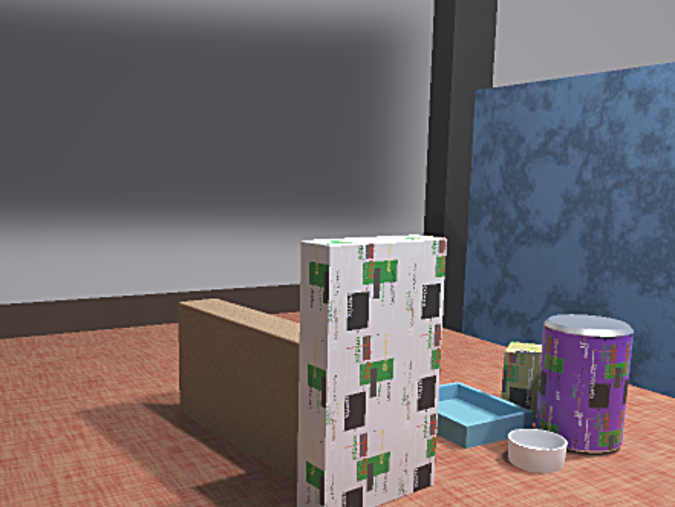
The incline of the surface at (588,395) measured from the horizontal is 90 degrees.
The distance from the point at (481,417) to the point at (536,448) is 8.0 centimetres.
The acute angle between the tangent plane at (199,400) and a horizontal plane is 90 degrees.
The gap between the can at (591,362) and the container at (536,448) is 1.3 centimetres.
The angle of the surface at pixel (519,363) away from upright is 0 degrees.
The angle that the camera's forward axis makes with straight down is 84 degrees.
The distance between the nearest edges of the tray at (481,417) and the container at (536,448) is 2.5 centimetres.
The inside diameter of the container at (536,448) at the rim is 4.4 centimetres.
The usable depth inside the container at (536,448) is 1.5 centimetres.
